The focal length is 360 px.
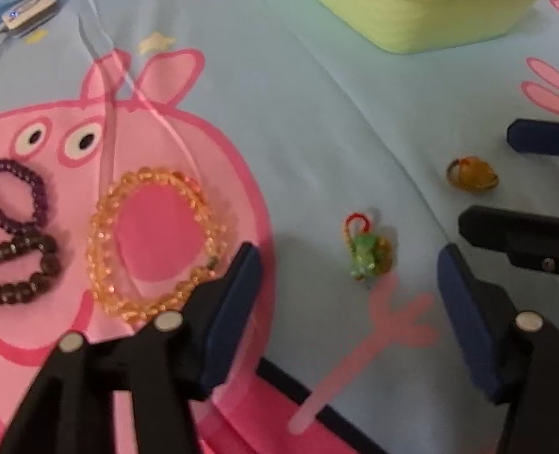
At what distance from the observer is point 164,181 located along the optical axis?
15.0 centimetres

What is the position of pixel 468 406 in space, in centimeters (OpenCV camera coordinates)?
(6.1, 6.5, 10.0)

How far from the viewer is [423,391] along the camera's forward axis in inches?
4.12

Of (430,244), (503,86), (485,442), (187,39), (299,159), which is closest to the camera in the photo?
(485,442)

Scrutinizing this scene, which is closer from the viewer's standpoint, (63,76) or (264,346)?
(264,346)

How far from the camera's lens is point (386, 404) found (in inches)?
4.10

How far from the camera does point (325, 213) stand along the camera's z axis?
0.14 m

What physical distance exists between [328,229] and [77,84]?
182 mm

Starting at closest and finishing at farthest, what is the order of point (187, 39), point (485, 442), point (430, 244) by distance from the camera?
1. point (485, 442)
2. point (430, 244)
3. point (187, 39)

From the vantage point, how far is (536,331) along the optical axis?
0.208ft

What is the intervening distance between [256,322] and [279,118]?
9.7cm

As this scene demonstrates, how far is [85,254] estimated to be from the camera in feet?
0.44

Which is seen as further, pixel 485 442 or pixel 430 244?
pixel 430 244

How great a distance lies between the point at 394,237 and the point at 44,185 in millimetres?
167

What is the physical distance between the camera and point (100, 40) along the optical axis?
21.6 cm

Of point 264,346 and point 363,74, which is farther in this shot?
point 363,74

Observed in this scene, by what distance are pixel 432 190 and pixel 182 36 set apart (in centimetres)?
18.7

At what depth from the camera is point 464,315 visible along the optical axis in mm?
87

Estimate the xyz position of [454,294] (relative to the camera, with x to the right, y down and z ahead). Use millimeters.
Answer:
(51, 22, 96)

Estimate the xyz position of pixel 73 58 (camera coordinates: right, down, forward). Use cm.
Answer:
(-15.6, -11.0, 20.6)

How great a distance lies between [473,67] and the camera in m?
0.19

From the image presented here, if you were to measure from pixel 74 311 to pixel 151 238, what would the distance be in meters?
0.04

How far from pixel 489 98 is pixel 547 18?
0.21m
